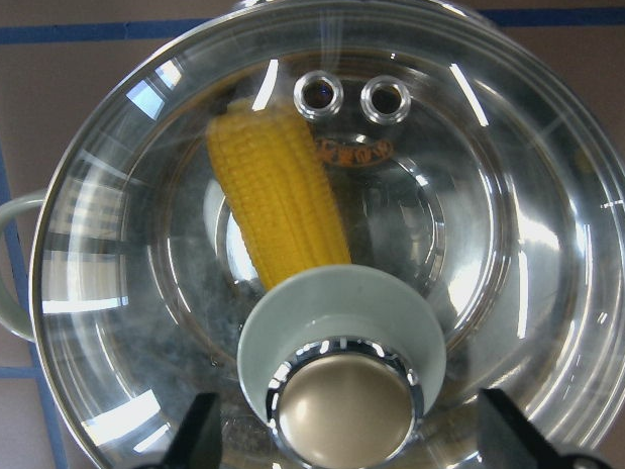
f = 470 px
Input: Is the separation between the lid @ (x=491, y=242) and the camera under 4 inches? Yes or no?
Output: no
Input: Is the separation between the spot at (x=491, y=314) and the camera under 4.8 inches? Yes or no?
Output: no
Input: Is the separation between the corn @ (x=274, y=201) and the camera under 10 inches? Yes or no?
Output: yes
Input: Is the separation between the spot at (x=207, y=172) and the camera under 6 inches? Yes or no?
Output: no
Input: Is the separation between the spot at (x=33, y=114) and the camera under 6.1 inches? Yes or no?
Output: no
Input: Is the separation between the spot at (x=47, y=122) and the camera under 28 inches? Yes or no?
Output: yes
